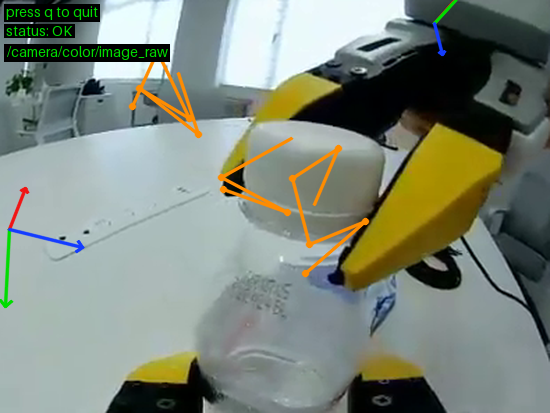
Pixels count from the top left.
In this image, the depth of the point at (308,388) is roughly 7 cm.
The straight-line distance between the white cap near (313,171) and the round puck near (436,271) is 36 cm.
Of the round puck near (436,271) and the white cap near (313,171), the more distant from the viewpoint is the round puck.
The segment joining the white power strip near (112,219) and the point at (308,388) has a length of 37 cm.
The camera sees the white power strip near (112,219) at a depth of 35 cm.
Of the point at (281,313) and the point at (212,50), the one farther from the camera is the point at (212,50).
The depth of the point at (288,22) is 232 cm.
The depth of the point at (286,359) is 7 cm.
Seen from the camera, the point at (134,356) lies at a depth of 18 cm.
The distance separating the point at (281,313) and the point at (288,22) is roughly 284 cm.
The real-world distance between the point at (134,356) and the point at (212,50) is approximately 305 cm.
